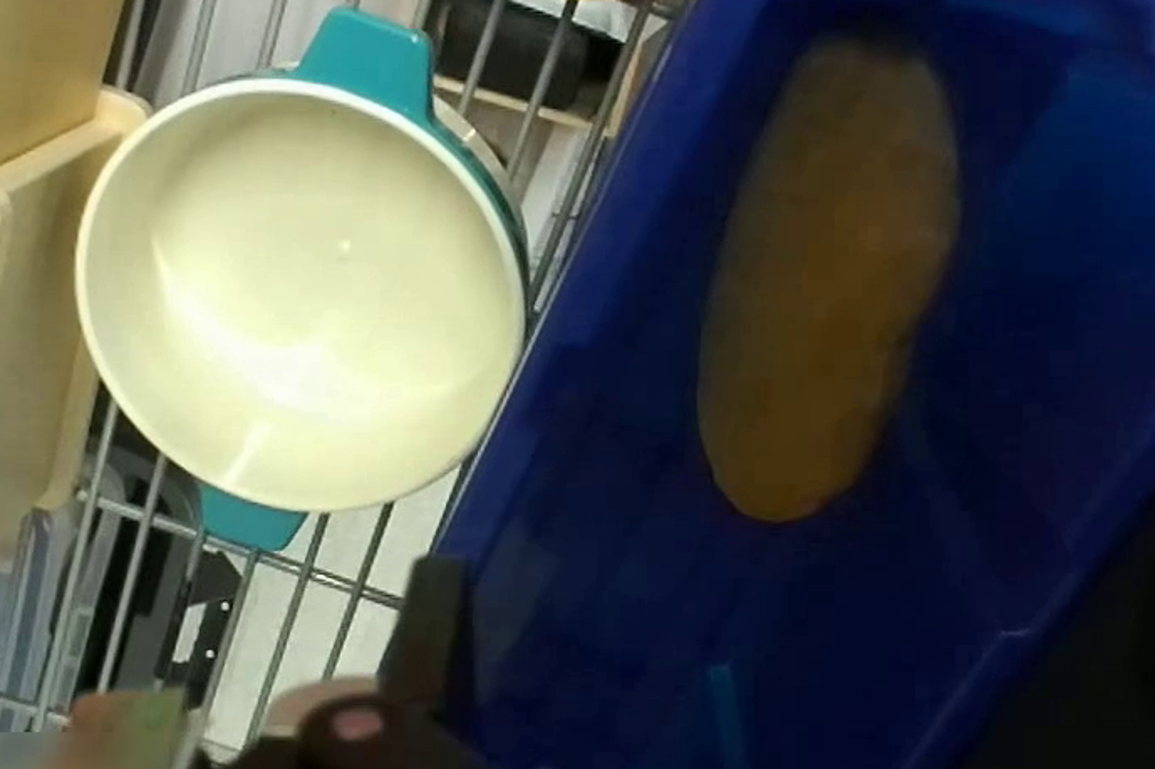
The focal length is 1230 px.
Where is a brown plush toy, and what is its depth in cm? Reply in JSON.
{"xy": [830, 285], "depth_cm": 32.7}
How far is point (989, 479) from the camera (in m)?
0.34
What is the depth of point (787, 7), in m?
0.26
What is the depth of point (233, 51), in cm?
39.3
